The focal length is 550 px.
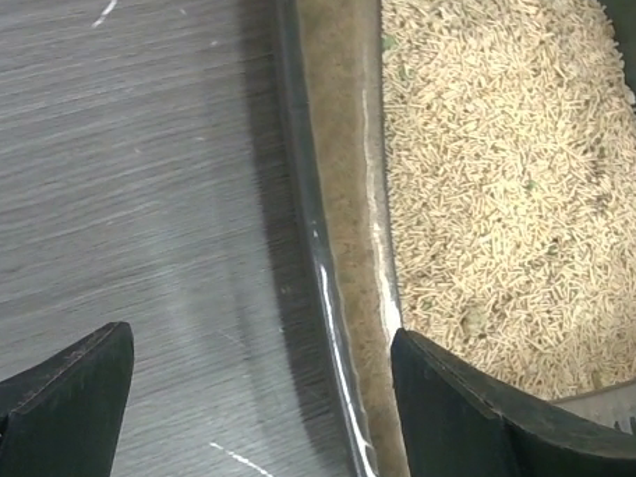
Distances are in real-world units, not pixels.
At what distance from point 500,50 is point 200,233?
8.57 inches

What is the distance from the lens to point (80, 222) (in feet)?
0.929

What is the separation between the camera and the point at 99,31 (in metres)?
0.298

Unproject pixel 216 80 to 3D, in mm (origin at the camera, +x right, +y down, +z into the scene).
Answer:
(-58, -90, 314)

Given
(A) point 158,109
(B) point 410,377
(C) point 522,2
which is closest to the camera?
(B) point 410,377

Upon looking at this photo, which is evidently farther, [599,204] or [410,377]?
[599,204]

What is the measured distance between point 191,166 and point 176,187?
15 mm

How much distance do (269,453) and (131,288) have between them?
0.396 feet

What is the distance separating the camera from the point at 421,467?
121 mm

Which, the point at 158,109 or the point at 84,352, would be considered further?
the point at 158,109

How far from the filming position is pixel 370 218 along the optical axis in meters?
0.236

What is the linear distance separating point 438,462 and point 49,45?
28.9cm

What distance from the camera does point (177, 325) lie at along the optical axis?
0.292 metres

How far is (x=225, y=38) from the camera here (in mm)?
318

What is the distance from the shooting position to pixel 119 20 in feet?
0.989

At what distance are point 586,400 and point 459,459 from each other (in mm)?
219

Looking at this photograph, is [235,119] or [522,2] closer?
[235,119]

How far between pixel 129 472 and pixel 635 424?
0.263 meters

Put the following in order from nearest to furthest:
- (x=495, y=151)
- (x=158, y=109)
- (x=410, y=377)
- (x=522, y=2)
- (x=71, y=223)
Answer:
(x=410, y=377) < (x=71, y=223) < (x=158, y=109) < (x=495, y=151) < (x=522, y=2)

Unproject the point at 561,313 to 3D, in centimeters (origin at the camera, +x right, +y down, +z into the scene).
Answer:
(14.7, 4.6, 34.3)

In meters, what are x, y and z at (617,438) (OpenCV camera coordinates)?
(0.042, 0.028, 0.079)

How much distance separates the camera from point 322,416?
311mm

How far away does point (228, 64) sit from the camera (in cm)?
31.7
